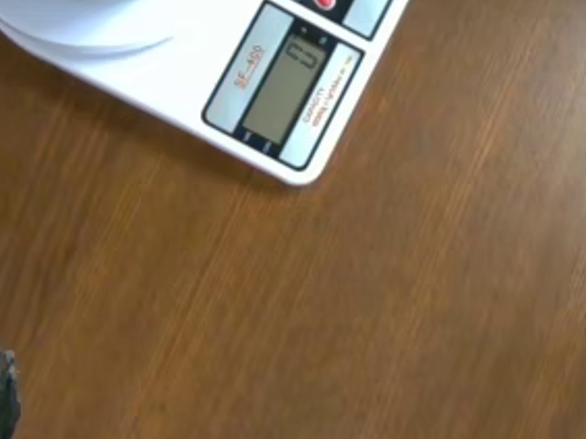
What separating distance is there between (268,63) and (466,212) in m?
0.122

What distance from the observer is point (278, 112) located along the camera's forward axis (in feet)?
1.050

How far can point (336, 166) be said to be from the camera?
33.5 cm

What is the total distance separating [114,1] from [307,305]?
16.6 cm

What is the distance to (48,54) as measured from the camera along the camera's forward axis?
0.320 meters

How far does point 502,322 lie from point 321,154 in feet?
0.393

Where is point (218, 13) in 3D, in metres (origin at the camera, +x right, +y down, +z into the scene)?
(-0.035, -0.099, 0.319)

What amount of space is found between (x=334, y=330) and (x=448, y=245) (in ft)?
0.227

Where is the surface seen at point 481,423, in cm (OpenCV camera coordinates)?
(9.0, 9.6, 32.2)

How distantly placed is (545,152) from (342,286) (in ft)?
0.405

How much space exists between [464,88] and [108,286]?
0.664 feet

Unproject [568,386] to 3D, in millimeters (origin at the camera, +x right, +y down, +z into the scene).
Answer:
(133, 80, 322)

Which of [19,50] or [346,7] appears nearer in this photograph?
[346,7]

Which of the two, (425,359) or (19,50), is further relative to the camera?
(19,50)

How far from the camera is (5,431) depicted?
100 mm

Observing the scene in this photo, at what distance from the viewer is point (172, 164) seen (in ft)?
1.111

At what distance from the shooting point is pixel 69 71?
322 mm

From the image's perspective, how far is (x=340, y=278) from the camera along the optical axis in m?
0.331

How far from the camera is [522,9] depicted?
0.339 metres

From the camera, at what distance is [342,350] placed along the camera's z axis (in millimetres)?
328
